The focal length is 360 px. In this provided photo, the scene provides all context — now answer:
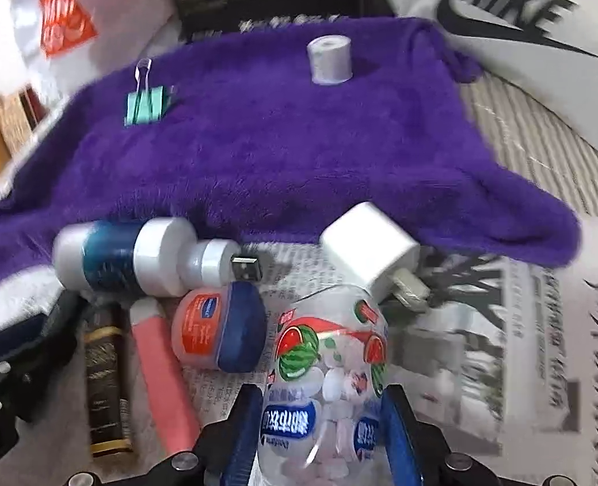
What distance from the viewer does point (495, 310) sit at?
13.0 centimetres

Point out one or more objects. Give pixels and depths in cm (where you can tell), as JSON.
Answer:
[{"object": "white charger plug", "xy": [372, 253], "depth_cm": 12.8}, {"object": "clear gum bottle", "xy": [323, 414]}]

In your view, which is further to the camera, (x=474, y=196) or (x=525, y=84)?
(x=525, y=84)

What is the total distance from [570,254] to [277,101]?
210mm

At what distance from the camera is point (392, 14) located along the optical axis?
1.082ft

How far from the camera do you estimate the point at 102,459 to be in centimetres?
11.3

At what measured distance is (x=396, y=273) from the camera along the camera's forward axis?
127mm

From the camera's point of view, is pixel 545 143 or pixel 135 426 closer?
pixel 135 426

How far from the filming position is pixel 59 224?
6.85 inches

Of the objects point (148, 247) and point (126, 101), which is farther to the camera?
point (126, 101)

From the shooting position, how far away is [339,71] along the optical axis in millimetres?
241

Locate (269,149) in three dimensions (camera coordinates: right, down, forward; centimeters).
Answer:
(-1.8, -5.7, 21.0)

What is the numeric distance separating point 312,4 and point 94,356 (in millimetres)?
365

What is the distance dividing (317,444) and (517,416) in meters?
0.080

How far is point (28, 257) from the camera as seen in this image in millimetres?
195

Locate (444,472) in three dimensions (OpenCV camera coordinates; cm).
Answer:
(3.3, 5.1, 6.3)

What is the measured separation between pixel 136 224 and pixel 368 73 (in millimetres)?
202

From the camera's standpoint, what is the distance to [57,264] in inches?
5.79
